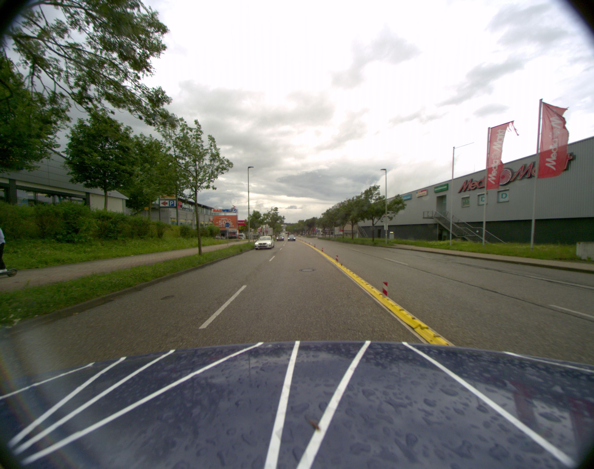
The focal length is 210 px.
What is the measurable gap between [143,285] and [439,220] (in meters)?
38.3

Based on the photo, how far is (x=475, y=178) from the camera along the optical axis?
2947cm

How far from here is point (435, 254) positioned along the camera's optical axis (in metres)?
17.3

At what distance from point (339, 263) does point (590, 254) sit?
15414 mm

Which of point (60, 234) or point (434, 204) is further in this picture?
point (434, 204)

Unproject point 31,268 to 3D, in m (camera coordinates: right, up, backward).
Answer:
(-11.68, -1.36, -9.13)

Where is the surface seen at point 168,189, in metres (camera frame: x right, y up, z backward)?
(-6.89, 2.50, -11.12)

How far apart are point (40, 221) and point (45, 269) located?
5.21 m

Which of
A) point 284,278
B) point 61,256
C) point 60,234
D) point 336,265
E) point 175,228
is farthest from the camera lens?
point 175,228

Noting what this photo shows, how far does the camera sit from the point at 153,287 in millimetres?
7163

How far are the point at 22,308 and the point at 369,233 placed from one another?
70220mm

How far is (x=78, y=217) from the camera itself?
13.8m

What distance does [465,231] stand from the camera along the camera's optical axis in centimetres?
3055

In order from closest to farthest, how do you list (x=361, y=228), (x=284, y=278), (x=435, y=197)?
(x=284, y=278) → (x=435, y=197) → (x=361, y=228)

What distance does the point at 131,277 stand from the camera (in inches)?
281

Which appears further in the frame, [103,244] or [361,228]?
[361,228]

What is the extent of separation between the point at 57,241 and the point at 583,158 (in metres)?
41.8

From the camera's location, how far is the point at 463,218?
31.5m

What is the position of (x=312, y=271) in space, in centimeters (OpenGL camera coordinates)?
(60, -152, -910)

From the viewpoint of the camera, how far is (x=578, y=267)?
32.7 ft

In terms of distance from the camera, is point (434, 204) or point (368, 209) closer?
point (368, 209)

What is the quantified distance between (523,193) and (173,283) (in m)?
34.6

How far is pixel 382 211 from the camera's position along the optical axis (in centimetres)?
2989
